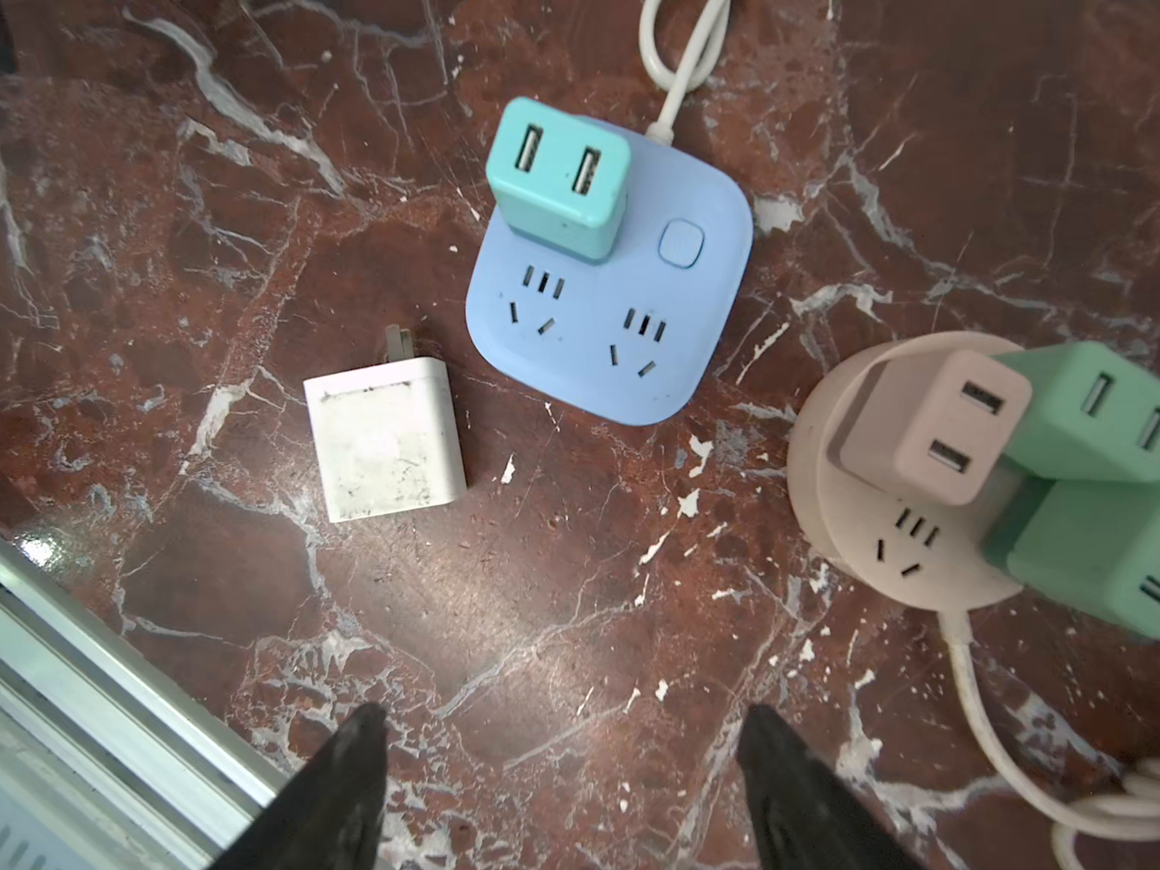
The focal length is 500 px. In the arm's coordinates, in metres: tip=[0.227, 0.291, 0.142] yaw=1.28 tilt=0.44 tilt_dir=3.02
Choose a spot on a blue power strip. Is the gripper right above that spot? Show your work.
Blue power strip: at (607, 334)
Where the gripper would land: (574, 550)
Offset right in the picture ~ 0.014 m
Offset up in the picture ~ 0.087 m
Picture right, in the arm's axes = (cos(yaw), sin(yaw)) = (cos(1.28), sin(1.28)) = (0.287, 0.958)
Picture up, in the arm's axes = (-sin(yaw), cos(yaw)) = (-0.958, 0.287)
Move = offset right * picture right + offset up * picture up = 0.014 * (0.287, 0.958) + 0.087 * (-0.958, 0.287) = (-0.079, 0.038) m
Goal = tip + move = (0.227, 0.291) + (-0.079, 0.038) = (0.148, 0.329) m
Distance to move = sqrt((-0.079)**2 + 0.038**2) = 0.088 m
Lined up (within 0.02 m)? 0.088 >= 0.02, so no
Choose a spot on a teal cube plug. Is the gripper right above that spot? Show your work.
Teal cube plug: at (1110, 423)
Where the gripper would land: (574, 550)
Offset right in the picture ~ 0.155 m
Offset up in the picture ~ 0.055 m
Picture right, in the arm's axes = (cos(yaw), sin(yaw)) = (cos(1.28), sin(1.28)) = (0.287, 0.958)
Picture up, in the arm's axes = (-sin(yaw), cos(yaw)) = (-0.958, 0.287)
Move = offset right * picture right + offset up * picture up = 0.155 * (0.287, 0.958) + 0.055 * (-0.958, 0.287) = (-0.008, 0.164) m
Goal = tip + move = (0.227, 0.291) + (-0.008, 0.164) = (0.219, 0.455) m
Distance to move = sqrt((-0.008)**2 + 0.164**2) = 0.164 m
Lined up (within 0.02 m)? 0.164 >= 0.02, so no
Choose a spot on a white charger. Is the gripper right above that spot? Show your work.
White charger: at (382, 410)
Where the gripper would land: (574, 550)
Offset right in the picture ~ -0.076 m
Offset up in the picture ~ 0.060 m
Picture right, in the arm's axes = (cos(yaw), sin(yaw)) = (cos(1.28), sin(1.28)) = (0.287, 0.958)
Picture up, in the arm's axes = (-sin(yaw), cos(yaw)) = (-0.958, 0.287)
Move = offset right * picture right + offset up * picture up = -0.076 * (0.287, 0.958) + 0.060 * (-0.958, 0.287) = (-0.079, -0.056) m
Goal = tip + move = (0.227, 0.291) + (-0.079, -0.056) = (0.148, 0.235) m
Distance to move = sqrt((-0.079)**2 + (-0.056)**2) = 0.097 m
Lined up (within 0.02 m)? 0.097 >= 0.02, so no
